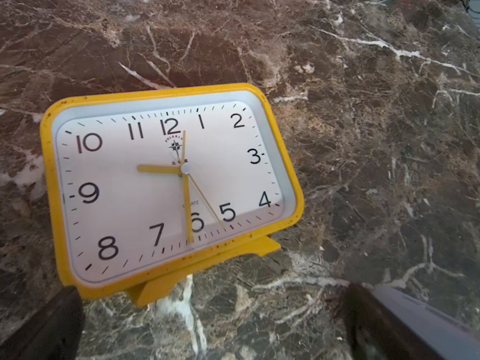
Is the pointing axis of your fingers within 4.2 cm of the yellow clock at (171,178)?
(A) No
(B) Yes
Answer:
B
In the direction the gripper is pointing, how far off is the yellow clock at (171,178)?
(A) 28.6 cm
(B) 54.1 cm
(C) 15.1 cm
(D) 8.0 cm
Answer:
D
